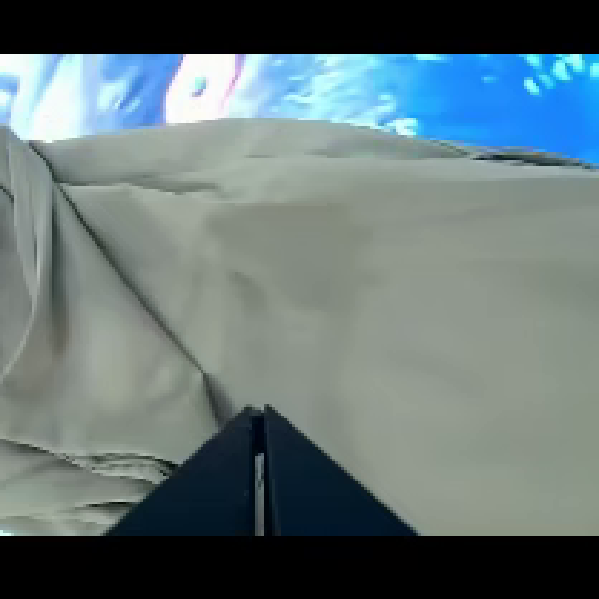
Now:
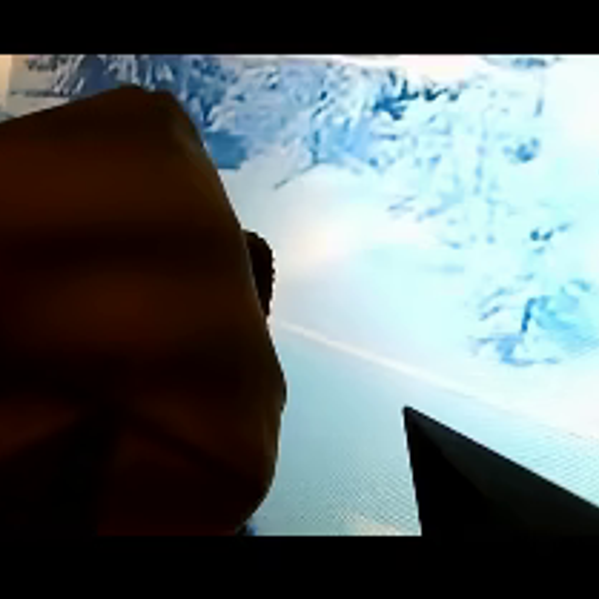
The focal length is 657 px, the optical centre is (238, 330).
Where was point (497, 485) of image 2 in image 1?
on the gripper
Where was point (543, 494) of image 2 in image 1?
on the gripper
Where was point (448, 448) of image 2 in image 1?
on the gripper
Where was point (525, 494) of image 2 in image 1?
on the gripper
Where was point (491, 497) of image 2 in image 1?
on the gripper
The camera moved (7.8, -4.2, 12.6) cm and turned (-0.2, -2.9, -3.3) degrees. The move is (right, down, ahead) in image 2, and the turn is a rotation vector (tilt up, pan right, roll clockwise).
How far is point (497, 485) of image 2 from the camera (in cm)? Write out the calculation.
In image 1: it moves with the camera, so can't triangulate
Depth by eye ≈ 12.3 cm
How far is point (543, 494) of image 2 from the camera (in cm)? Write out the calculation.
In image 1: it moves with the camera, so can't triangulate
Depth by eye ≈ 11.8 cm
